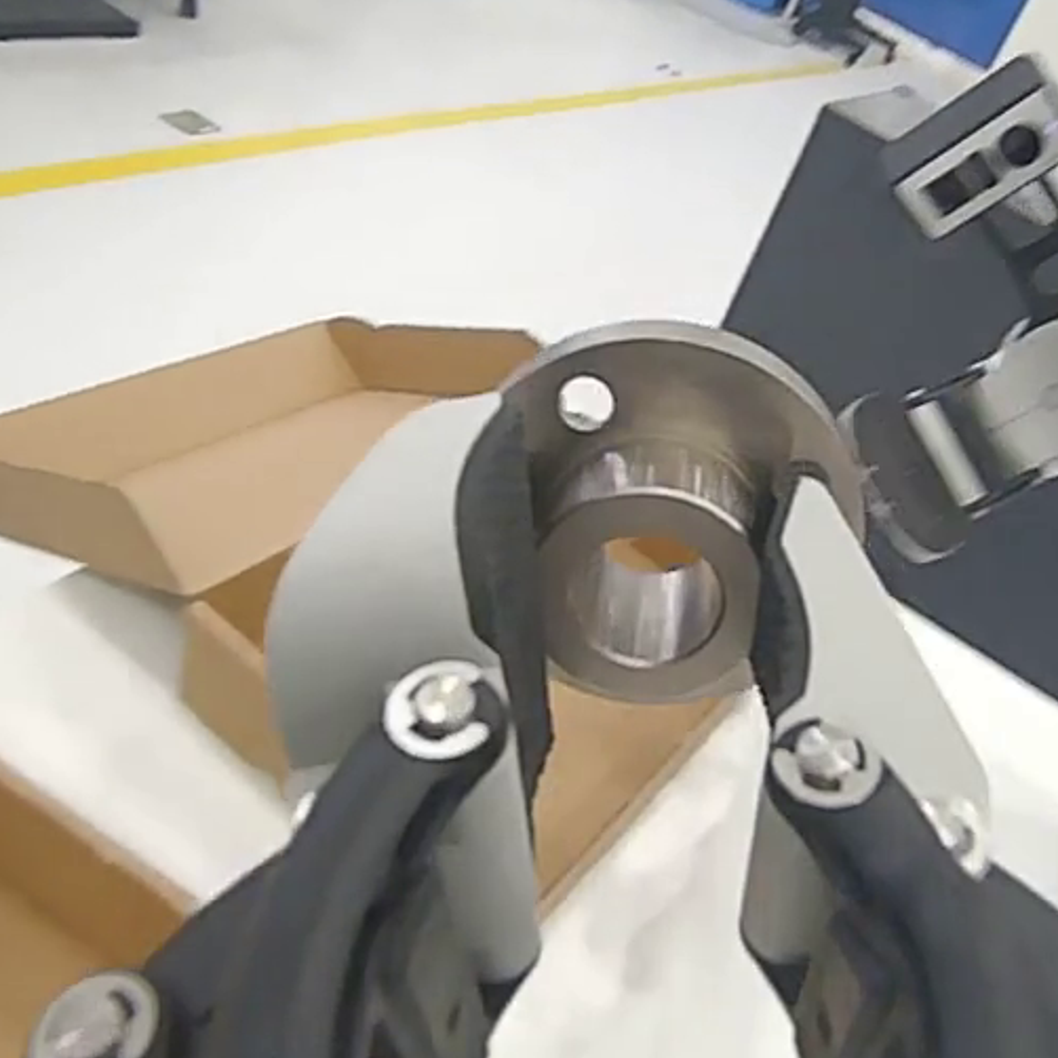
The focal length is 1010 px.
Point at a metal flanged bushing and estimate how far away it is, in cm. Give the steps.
Pixel: (662, 437)
Edge pixels: (668, 325), (722, 692)
Size in the image = sqrt((722 - 668)**2 + (692 - 325)**2) = 371 px
Physical size ~ 5.1 cm
Distance = focal length * physical size / size in the image = 1010 * 5.1 / 371 = 13.9 cm
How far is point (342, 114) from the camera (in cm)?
299.8
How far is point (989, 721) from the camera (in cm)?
70.4
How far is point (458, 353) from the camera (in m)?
0.733
